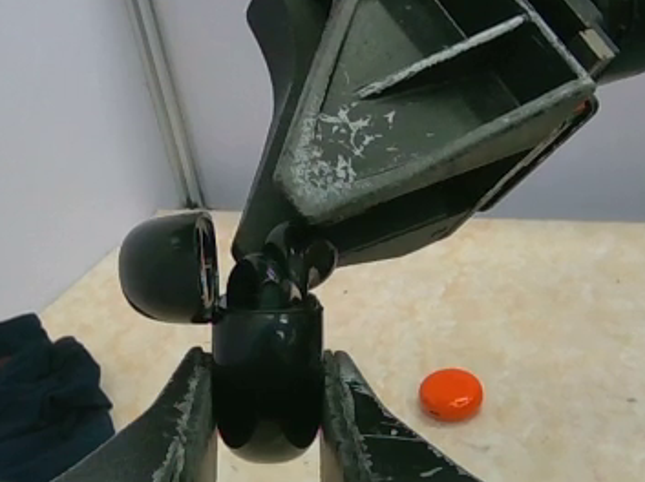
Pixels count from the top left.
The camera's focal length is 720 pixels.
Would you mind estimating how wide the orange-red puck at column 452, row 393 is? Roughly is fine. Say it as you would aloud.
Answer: forty-seven millimetres
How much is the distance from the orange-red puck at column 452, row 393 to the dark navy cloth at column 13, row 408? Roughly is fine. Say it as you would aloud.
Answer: three hundred fifty-four millimetres
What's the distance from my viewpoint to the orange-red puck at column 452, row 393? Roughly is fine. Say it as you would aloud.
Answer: five hundred fifty-two millimetres
